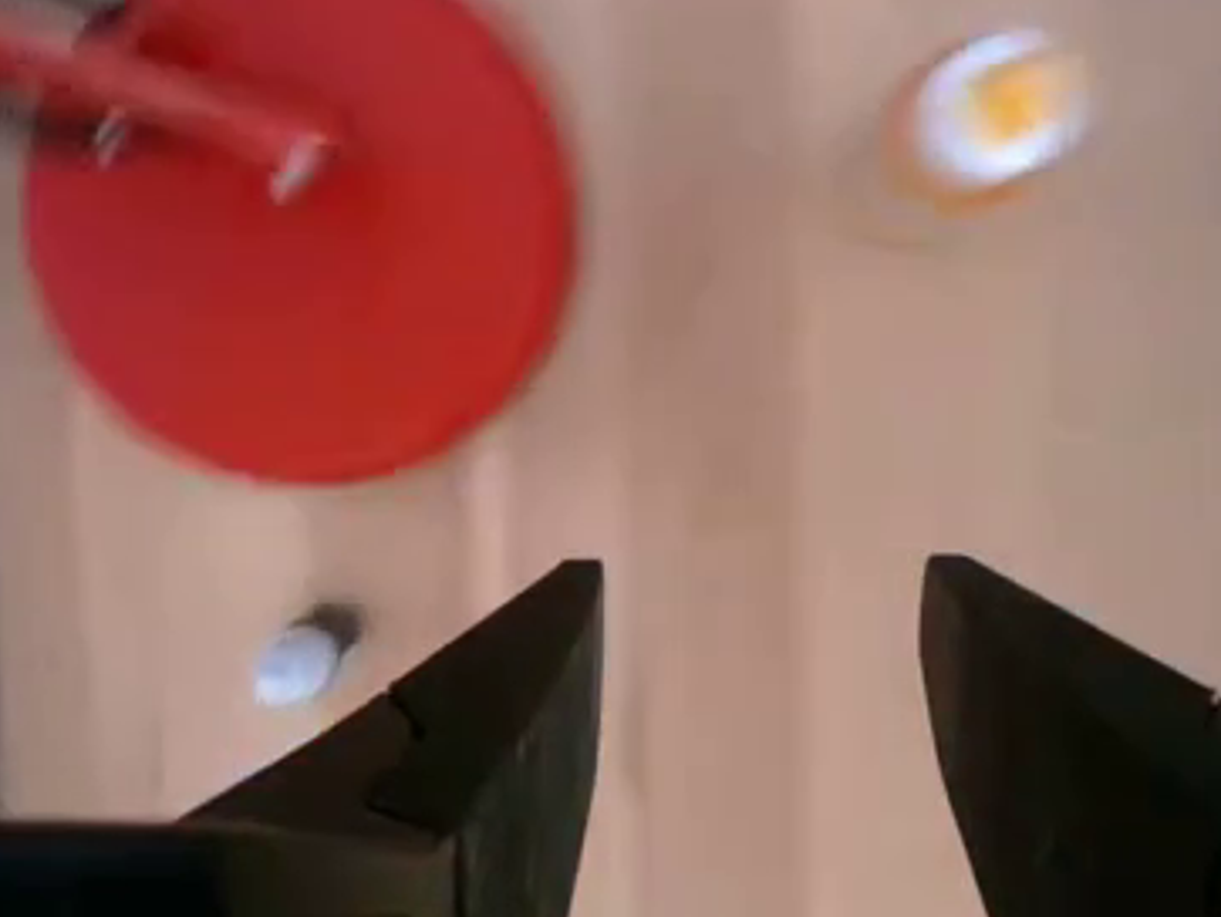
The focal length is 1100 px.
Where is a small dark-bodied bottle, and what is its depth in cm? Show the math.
Position in the image: (298, 659)
Edge pixels: (262, 703), (357, 608)
Size in the image = √((357 − 262)² + (703 − 608)²) = 134 px
True size ≈ 3.5 cm
Distance from the camera = focal length × true size / size in the image = 1100 × 3.5 / 134 = 28.7 cm
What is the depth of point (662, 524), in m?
0.304
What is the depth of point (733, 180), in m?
0.304
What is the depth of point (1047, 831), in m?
0.078
